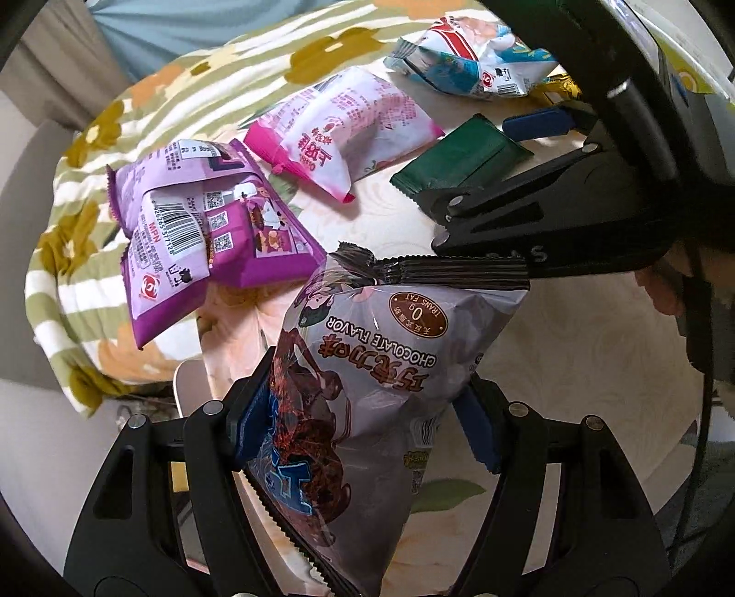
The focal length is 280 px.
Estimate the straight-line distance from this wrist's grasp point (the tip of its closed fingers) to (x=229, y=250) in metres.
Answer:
0.088

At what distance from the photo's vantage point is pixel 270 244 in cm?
15.0

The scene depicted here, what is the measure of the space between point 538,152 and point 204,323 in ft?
0.864

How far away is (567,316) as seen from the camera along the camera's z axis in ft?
0.439

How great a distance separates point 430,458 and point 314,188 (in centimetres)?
18.7

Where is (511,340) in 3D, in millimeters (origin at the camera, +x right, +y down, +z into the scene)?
(78, 30, 138)

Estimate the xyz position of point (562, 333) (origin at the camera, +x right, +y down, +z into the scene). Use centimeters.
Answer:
(11.1, 2.7, 13.2)

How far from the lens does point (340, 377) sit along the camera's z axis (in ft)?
0.238

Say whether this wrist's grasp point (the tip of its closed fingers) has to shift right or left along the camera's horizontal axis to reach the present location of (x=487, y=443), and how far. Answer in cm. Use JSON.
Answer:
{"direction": "right", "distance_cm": 3.5}

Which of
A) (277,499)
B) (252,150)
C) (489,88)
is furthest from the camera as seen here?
(252,150)

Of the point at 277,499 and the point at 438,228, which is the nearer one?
the point at 277,499

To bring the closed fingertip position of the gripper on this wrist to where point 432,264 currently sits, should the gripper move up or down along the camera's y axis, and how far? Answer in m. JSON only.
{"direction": "up", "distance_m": 0.041}

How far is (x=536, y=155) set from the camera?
162 mm

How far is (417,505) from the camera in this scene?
124 mm

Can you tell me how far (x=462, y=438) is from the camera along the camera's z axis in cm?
13.2

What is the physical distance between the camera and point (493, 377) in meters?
0.135

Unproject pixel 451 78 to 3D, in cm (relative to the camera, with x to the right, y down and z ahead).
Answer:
(5.6, -13.8, 14.5)

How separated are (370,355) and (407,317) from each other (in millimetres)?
14

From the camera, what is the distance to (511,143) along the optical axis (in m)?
0.165

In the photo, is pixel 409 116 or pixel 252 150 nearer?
pixel 409 116

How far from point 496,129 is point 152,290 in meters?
0.240

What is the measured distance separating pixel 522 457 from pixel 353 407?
48 millimetres

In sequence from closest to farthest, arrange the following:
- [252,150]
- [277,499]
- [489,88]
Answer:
[277,499]
[489,88]
[252,150]

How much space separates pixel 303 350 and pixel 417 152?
6.36 inches

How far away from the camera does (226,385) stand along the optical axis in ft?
0.515

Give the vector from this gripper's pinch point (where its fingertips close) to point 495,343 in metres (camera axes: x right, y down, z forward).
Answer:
(0.070, -0.003, 0.009)
